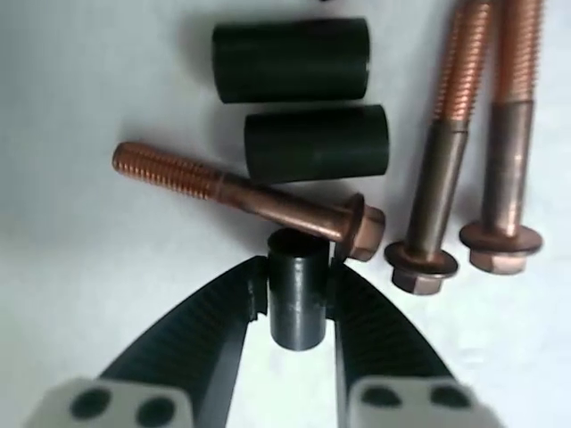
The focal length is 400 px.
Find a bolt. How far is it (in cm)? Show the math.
Location: (353, 225)
Edge pixels: (136, 142), (380, 238)
Apparent size = sqrt((380 - 136)^2 + (238 - 142)^2) = 262 px
Actual size ≈ 7.1 cm
Distance = focal length * actual size / apparent size = 400 * 7.1 / 262 = 10.8 cm
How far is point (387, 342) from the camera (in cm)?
9.2
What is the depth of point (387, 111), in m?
0.107
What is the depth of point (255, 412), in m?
0.158
